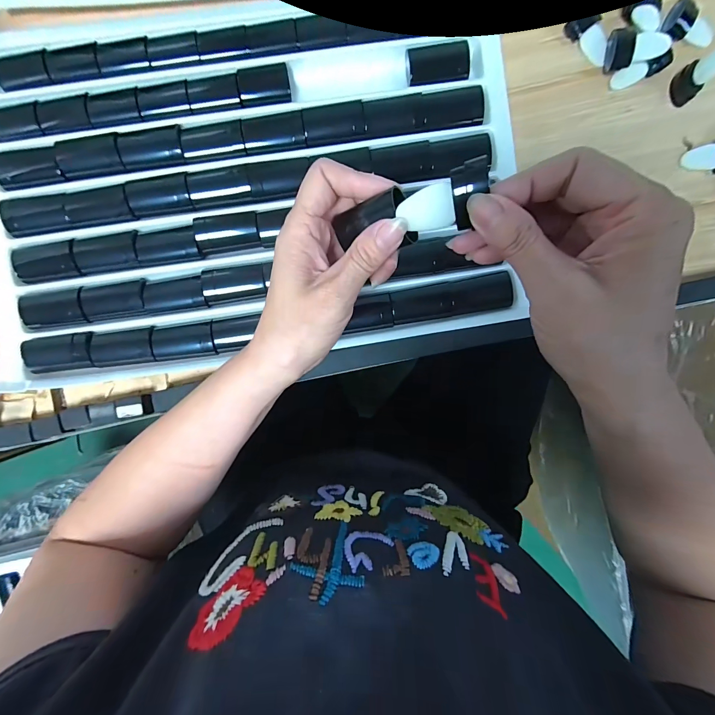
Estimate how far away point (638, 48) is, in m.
0.309
